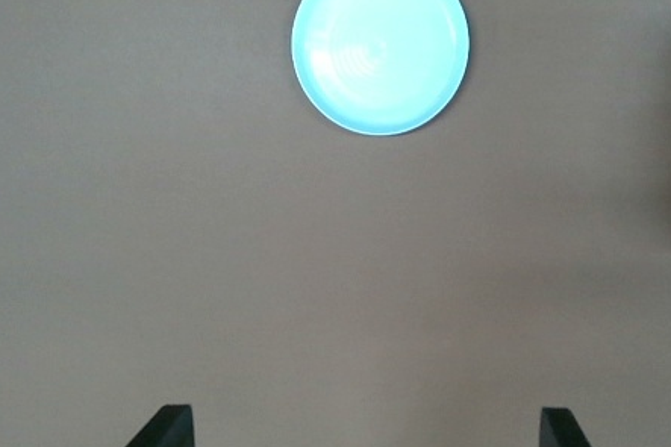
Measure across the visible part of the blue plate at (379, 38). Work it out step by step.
Physical span ≈ 18.5 cm
Opposite edges: (293, 43), (468, 43)
Apparent span = 468 - 293 = 175 px
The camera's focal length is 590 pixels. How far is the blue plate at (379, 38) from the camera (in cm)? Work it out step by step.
Distance = focal length · physical span / apparent span = 590 · 18.5 / 175 = 62.4 cm
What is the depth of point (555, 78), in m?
0.629
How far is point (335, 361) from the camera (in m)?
0.699
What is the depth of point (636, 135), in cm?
63.6
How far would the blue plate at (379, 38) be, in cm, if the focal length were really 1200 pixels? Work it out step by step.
Distance = focal length · physical span / apparent span = 1200 · 18.5 / 175 = 126.9 cm
